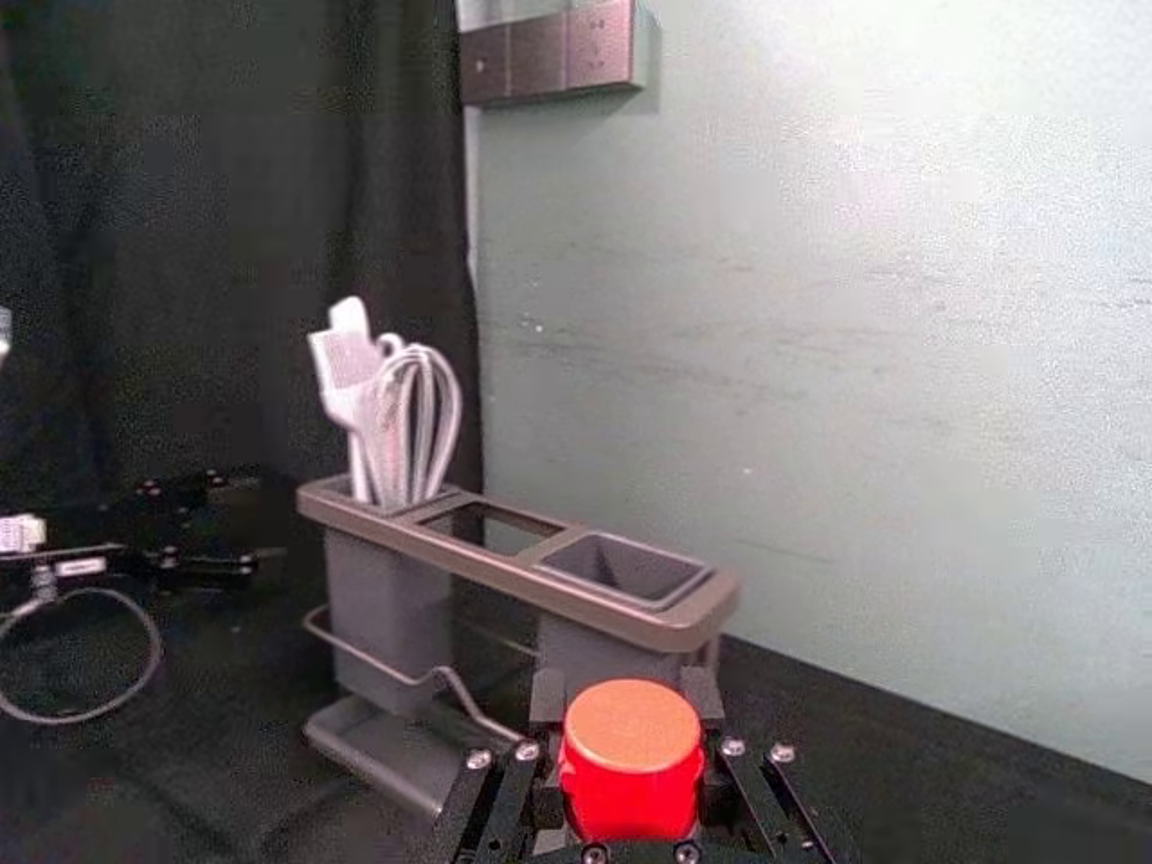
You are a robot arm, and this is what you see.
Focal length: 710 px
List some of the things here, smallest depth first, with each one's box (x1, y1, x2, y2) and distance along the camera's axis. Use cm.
gray utensil holder: [297, 477, 738, 716], 27.4 cm
black curtain: [0, 0, 481, 508], 78.4 cm
metal wall socket panel: [461, 0, 655, 104], 78.7 cm

